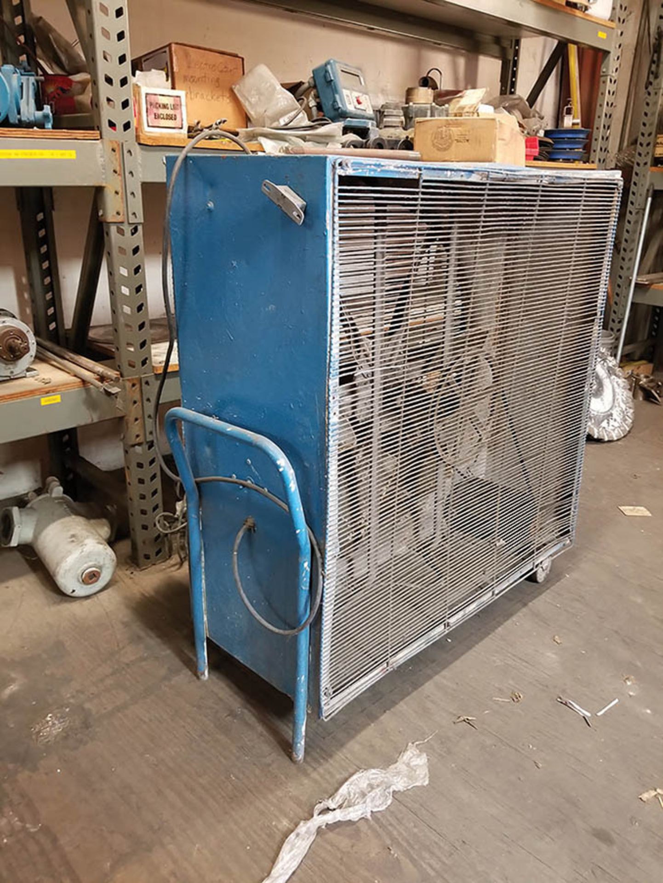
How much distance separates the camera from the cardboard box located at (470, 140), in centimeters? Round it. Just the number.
221

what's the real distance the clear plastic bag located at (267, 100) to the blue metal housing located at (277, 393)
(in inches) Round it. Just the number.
48

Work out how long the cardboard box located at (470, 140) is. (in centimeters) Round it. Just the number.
27

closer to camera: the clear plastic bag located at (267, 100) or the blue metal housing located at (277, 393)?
blue metal housing

